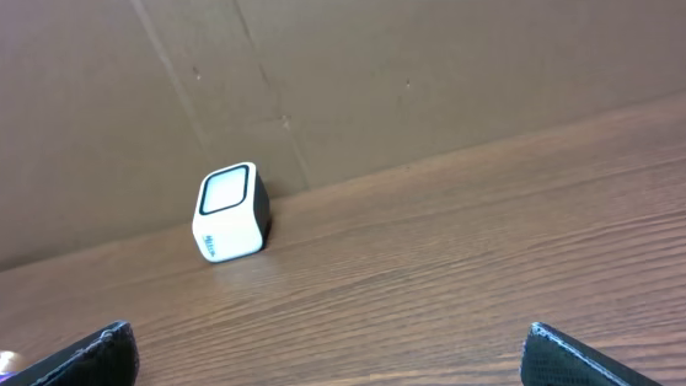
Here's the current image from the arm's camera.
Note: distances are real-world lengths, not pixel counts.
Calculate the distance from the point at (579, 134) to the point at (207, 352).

Around 520mm, point to point.

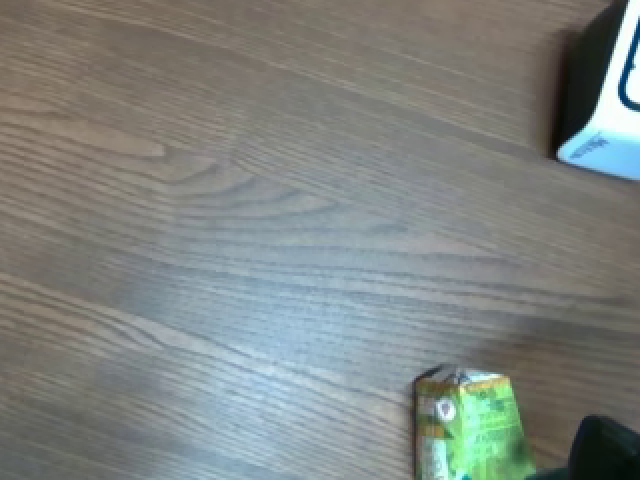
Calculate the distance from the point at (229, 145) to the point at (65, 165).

Around 119mm, point to point.

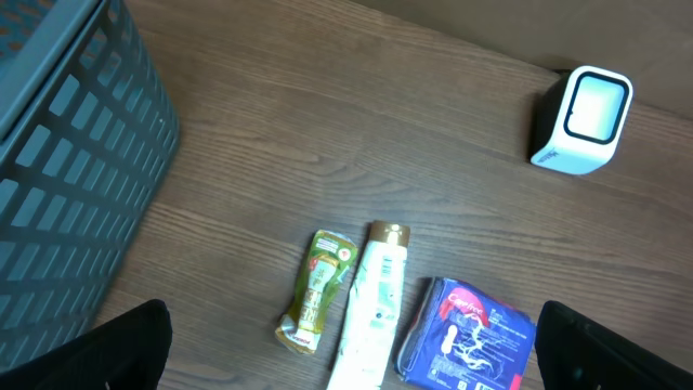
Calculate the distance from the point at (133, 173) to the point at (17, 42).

Around 232mm, point to point.

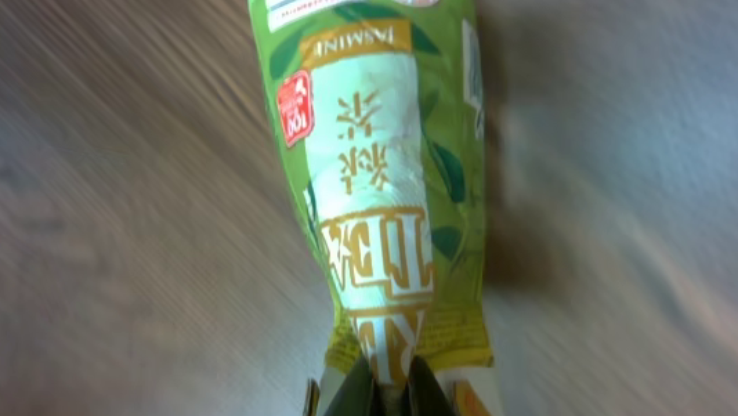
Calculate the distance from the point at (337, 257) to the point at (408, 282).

Around 15mm, point to point.

